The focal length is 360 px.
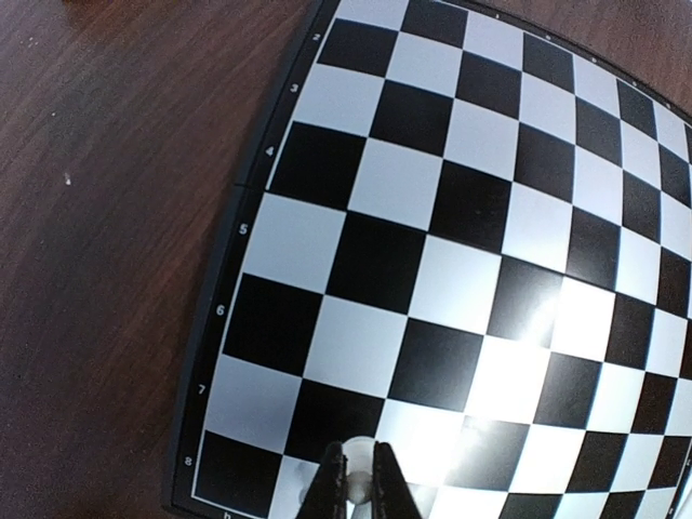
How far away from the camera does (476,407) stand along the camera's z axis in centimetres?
12.9

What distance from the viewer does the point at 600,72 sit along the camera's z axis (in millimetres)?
153

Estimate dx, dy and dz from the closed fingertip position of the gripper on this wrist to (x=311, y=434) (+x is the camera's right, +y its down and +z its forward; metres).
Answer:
(-0.017, 0.008, 0.032)

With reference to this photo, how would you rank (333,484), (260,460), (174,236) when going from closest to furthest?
1. (333,484)
2. (260,460)
3. (174,236)

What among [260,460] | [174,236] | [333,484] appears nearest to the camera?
[333,484]

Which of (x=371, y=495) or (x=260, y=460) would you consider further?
(x=260, y=460)

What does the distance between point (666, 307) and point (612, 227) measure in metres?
0.06

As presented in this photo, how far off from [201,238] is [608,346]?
0.614ft

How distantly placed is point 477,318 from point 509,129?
85mm

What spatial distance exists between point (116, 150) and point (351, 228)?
0.13 m

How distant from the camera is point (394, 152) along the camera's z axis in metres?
0.14

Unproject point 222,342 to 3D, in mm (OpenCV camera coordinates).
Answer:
(-50, 27, 128)

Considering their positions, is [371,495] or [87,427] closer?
[371,495]

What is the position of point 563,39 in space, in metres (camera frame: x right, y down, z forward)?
(0.118, -0.130, 0.155)

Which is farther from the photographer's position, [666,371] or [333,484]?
[666,371]

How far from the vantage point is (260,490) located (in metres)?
0.12

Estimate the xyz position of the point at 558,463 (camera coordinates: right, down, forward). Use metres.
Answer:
(0.089, 0.085, 0.127)

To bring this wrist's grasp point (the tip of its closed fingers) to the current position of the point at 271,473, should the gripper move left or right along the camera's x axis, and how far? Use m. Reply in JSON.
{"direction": "left", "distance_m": 0.033}

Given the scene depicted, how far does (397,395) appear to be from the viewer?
128 mm

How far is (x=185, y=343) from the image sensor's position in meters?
0.14

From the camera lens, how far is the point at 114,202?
0.484 ft

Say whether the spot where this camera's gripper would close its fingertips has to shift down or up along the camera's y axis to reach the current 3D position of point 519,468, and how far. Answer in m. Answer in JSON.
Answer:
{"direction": "down", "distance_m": 0.030}

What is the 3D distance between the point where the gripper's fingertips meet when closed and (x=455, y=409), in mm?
51

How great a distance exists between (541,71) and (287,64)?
4.93 inches

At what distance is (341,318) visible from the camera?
5.15 inches

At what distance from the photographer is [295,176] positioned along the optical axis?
0.448 feet

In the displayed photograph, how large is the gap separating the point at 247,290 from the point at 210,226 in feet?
0.13
